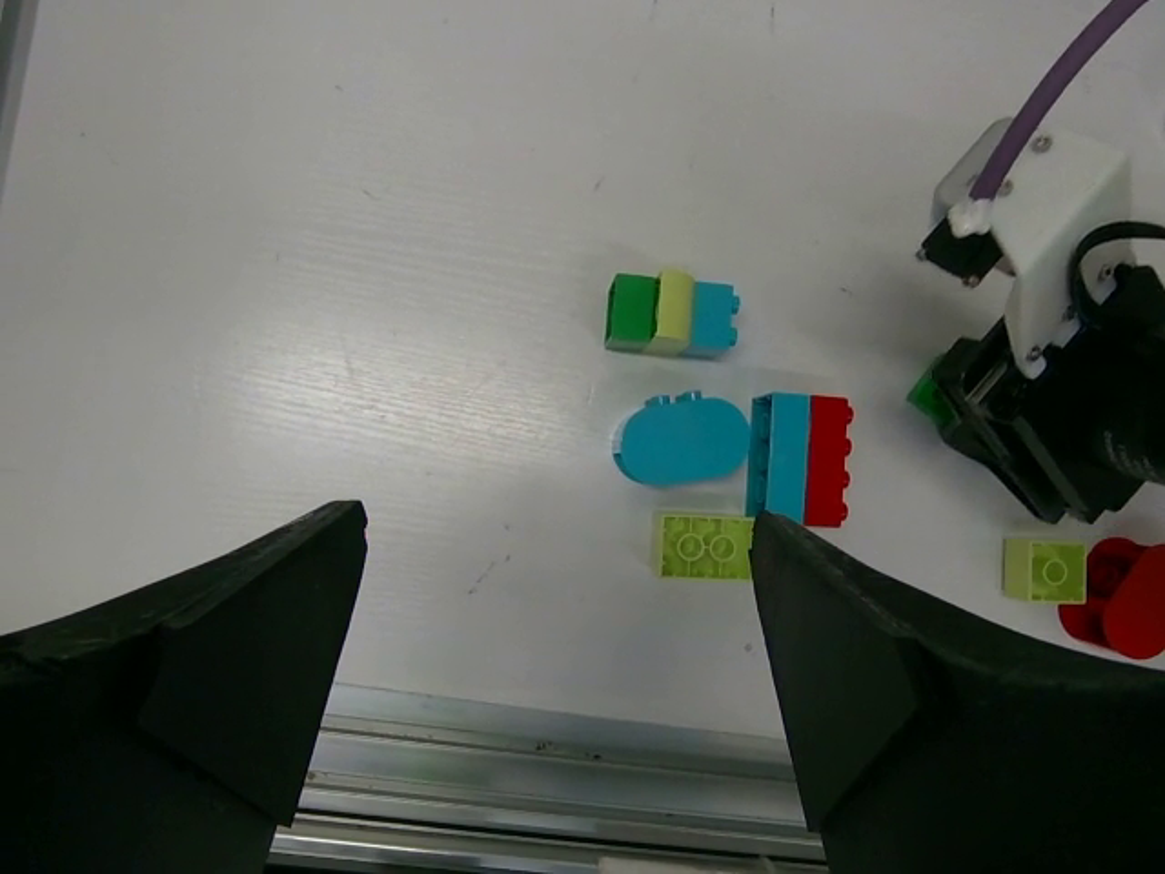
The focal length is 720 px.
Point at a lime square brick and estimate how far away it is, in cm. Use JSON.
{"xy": [1045, 572], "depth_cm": 36.2}
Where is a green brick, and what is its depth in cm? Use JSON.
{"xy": [632, 295], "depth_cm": 33.6}
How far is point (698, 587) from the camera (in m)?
0.368
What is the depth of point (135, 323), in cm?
34.9
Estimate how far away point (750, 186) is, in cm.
37.6
